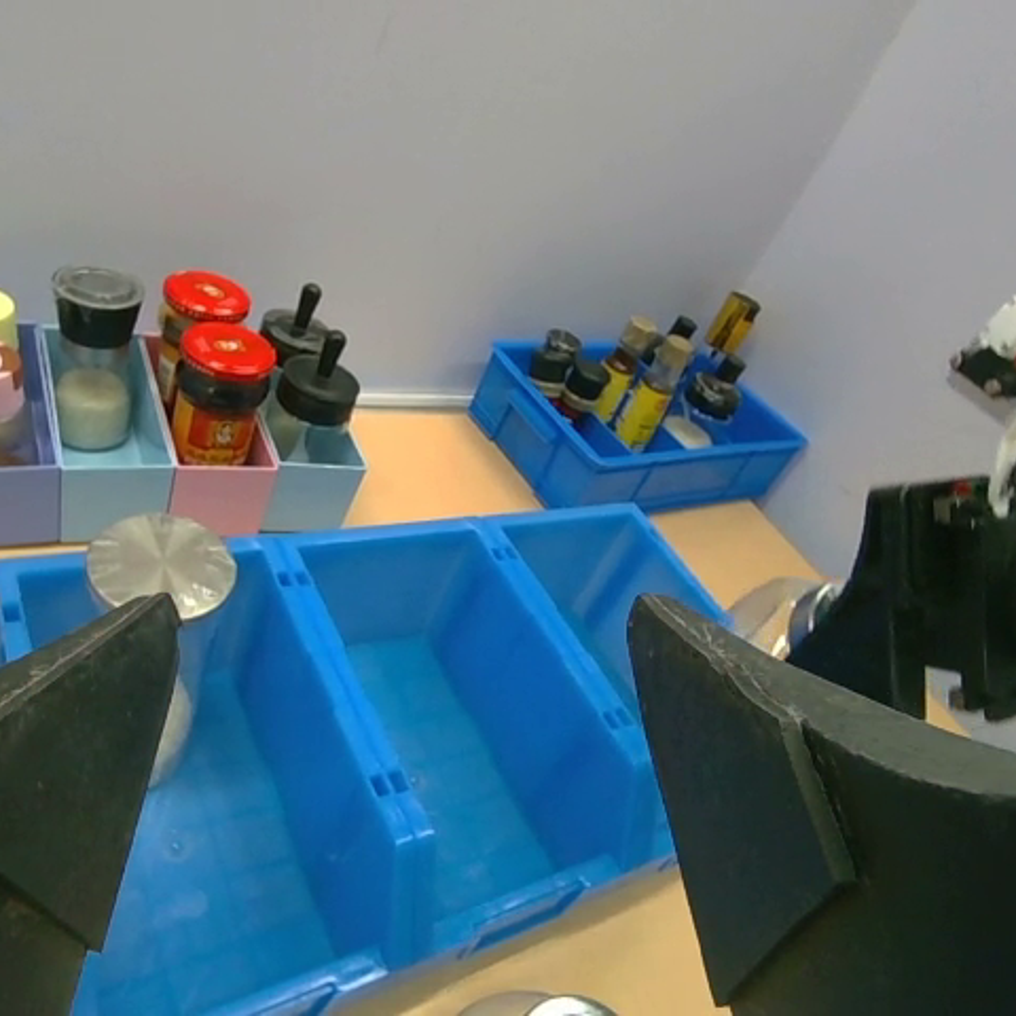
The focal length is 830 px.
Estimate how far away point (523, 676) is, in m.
0.523
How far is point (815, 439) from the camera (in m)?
0.915
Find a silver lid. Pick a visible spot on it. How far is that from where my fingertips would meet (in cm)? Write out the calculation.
Where the fingertips would meet: at (402, 610), depth ≈ 14.9 cm
Silver lid: at (144, 555), depth ≈ 38.4 cm
Forward = object depth - fingertip depth = 38.4 - 14.9 = 23.5 cm
Right of the fingertips ≈ -12.9 cm
Down from the fingertips ≈ 0.0 cm
Distance = √(forward² + right² + down²) = √(23.5² + (-12.9)² + 0.0²) = 26.8 cm
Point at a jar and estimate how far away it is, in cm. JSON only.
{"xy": [98, 301], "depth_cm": 56.8}
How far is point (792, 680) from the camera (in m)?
0.100
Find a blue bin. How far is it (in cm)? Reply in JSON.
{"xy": [572, 464], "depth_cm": 76.4}
